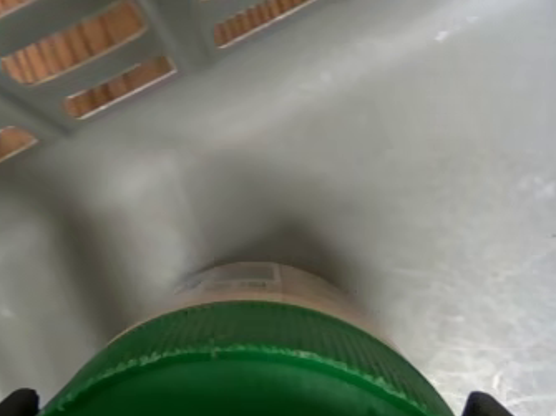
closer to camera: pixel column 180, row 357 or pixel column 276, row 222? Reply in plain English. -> That would be pixel column 180, row 357.
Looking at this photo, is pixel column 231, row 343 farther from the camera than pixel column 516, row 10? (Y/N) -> N
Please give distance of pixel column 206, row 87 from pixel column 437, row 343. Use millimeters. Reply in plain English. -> Straight line: 88 millimetres.
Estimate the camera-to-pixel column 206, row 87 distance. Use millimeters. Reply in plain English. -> I'd say 137 millimetres.
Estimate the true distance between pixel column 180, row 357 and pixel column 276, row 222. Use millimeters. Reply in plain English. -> Estimated: 82 millimetres.
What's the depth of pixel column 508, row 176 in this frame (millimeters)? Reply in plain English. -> Pixel column 508, row 176 sits about 142 millimetres away.
